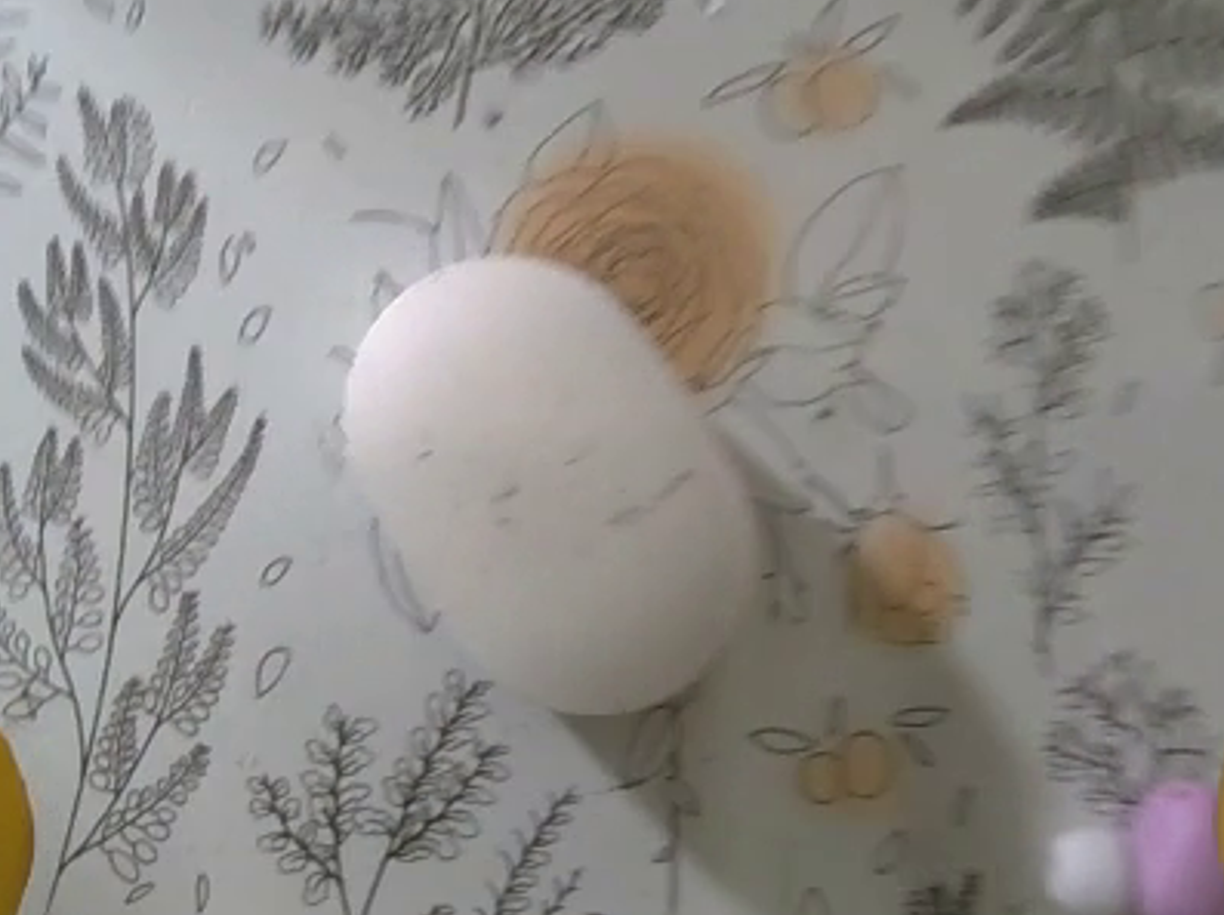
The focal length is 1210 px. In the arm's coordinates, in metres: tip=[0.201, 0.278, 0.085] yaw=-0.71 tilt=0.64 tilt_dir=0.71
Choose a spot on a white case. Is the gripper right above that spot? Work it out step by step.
White case: at (547, 482)
Going straight down, the gripper lands at: (576, 704)
Offset right in the image: about -0.002 m
Offset up in the image: about 0.026 m
Image right, in the arm's axes = (cos(yaw), sin(yaw)) = (cos(-0.71), sin(-0.71)) = (0.758, -0.652)
Image up, in the arm's axes = (-sin(yaw), cos(yaw)) = (0.652, 0.758)
Move = offset right * image right + offset up * image up = -0.002 * (0.758, -0.652) + 0.026 * (0.652, 0.758) = (0.015, 0.021) m
Goal = tip + move = (0.201, 0.278) + (0.015, 0.021) = (0.216, 0.299) m
Length of the move = sqrt(0.015^2 + 0.021^2) = 0.026 m
Lined up (within 0.02 m)? 0.026 >= 0.02, so no
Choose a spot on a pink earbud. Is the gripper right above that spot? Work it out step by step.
Pink earbud: at (1163, 858)
Going straight down, the gripper lands at: (576, 704)
Offset right in the image: about 0.078 m
Offset up in the image: about -0.024 m
Image right, in the arm's axes = (cos(yaw), sin(yaw)) = (cos(-0.71), sin(-0.71)) = (0.758, -0.652)
Image up, in the arm's axes = (-sin(yaw), cos(yaw)) = (0.652, 0.758)
Move = offset right * image right + offset up * image up = 0.078 * (0.758, -0.652) + (-0.024) * (0.652, 0.758) = (0.043, -0.069) m
Goal = tip + move = (0.201, 0.278) + (0.043, -0.069) = (0.244, 0.209) m
Length of the move = sqrt(0.043^2 + (-0.069)^2) = 0.081 m
Lined up (within 0.02 m)? 0.081 >= 0.02, so no
